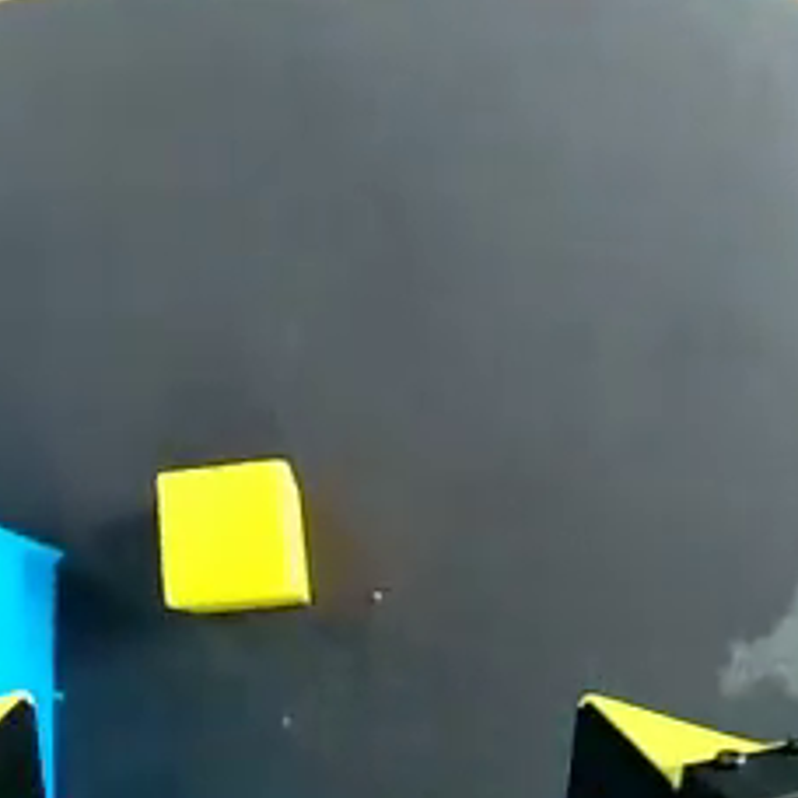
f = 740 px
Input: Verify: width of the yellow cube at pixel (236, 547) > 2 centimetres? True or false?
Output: True
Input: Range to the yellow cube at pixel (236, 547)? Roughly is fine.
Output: Roughly 16 centimetres
